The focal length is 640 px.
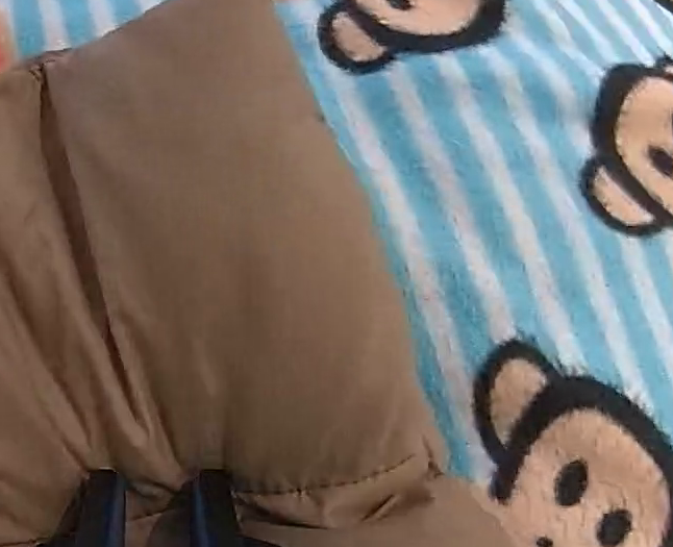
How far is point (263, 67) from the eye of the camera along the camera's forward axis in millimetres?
120

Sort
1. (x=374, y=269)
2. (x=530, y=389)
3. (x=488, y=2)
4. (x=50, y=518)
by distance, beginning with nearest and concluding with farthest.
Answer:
1. (x=50, y=518)
2. (x=374, y=269)
3. (x=530, y=389)
4. (x=488, y=2)

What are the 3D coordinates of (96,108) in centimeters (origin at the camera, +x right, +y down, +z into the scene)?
(-4.5, -3.3, 11.6)

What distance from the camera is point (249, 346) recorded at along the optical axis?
0.356ft

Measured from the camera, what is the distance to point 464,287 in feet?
0.492

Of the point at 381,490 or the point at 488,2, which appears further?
the point at 488,2

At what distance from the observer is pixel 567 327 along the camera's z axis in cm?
14.9

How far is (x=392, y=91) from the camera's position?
0.559 ft

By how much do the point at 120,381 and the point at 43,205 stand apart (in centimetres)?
3.6

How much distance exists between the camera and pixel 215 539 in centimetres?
8.8

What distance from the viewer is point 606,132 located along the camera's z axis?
0.172m

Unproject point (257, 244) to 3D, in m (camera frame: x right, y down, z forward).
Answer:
(-0.013, -0.005, 0.110)

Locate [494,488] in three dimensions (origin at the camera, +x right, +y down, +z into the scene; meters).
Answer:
(0.037, 0.045, 0.134)

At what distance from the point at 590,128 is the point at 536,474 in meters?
0.096

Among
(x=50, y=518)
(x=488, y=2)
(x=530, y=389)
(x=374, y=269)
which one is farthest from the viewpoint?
(x=488, y=2)

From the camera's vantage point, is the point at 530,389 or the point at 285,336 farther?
the point at 530,389

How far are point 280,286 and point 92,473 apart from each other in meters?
0.046

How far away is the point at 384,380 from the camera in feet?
0.371

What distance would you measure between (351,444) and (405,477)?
0.013 metres

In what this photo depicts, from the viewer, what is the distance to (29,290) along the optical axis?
0.338 feet

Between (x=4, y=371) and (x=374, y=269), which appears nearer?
(x=4, y=371)

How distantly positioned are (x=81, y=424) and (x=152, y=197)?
42mm

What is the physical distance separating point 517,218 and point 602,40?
81 mm
